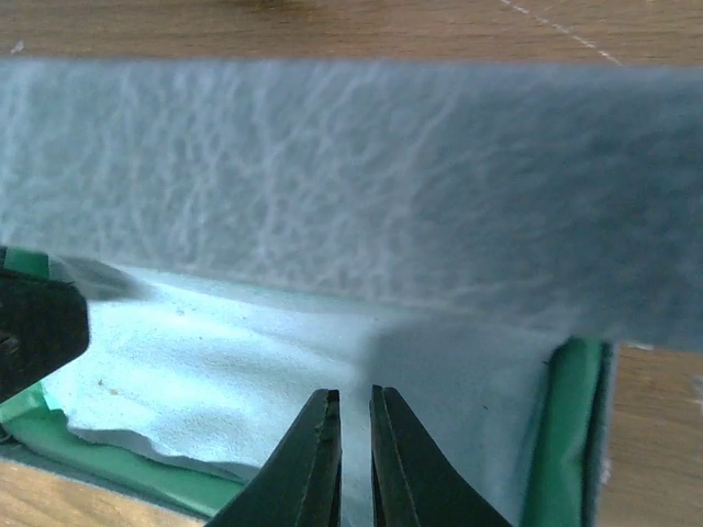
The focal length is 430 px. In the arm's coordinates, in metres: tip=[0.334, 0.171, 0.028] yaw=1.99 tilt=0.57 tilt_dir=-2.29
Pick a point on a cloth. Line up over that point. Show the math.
Cloth: at (196, 372)
Spot straight below the gripper: (374, 393)
Offset right in the picture ≈ -0.052 m
Offset up in the picture ≈ 0.004 m
Picture right, in the arm's axes = (cos(yaw), sin(yaw)) = (cos(1.99), sin(1.99)) = (-0.407, 0.913)
Picture up, in the arm's axes = (-sin(yaw), cos(yaw)) = (-0.913, -0.407)
Move = offset right * picture right + offset up * picture up = -0.052 * (-0.407, 0.913) + 0.004 * (-0.913, -0.407) = (0.018, -0.049) m
Goal = tip + move = (0.334, 0.171) + (0.018, -0.049) = (0.352, 0.122) m
Distance to move = sqrt(0.018^2 + (-0.049)^2) = 0.052 m
Lined up to begin with (within 0.02 m)? 0.052 >= 0.02, so no
